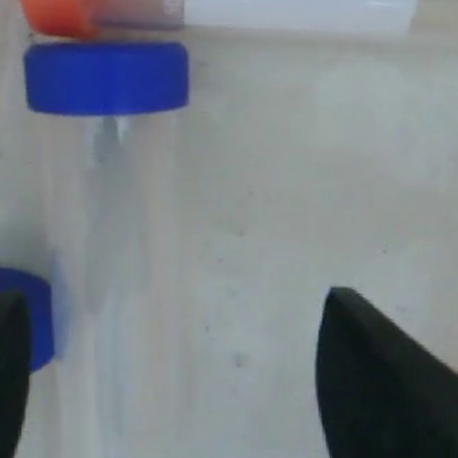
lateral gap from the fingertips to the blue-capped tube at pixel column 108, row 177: 1.6 centimeters to the left.
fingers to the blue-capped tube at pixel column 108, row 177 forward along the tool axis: 4.9 centimeters.
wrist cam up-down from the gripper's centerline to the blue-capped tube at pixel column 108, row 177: 1.1 centimeters up.
